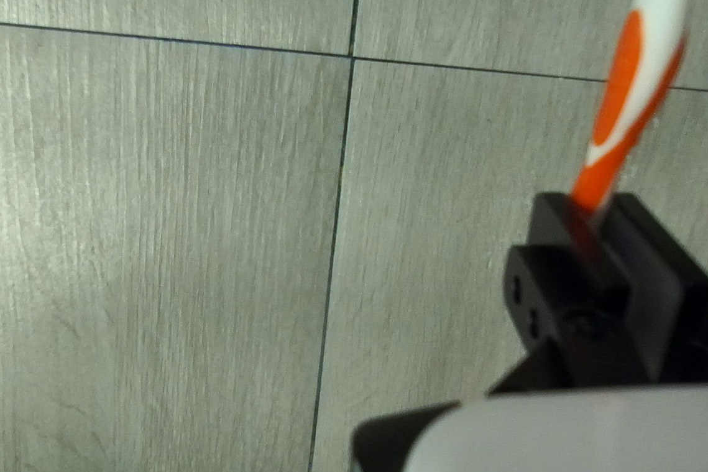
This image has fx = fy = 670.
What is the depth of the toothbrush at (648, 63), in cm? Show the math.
Real size ≈ 1.1 cm
Endpoints: (615, 53), (676, 72)
Size in pixels = √((676 - 615)² + (72 - 53)²) = 64 px
Distance = focal length · real size / size in pixels = 670 · 1.1 / 64 = 11.5 cm
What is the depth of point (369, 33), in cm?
31.9
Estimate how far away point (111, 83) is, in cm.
32.5
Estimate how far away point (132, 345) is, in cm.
37.7
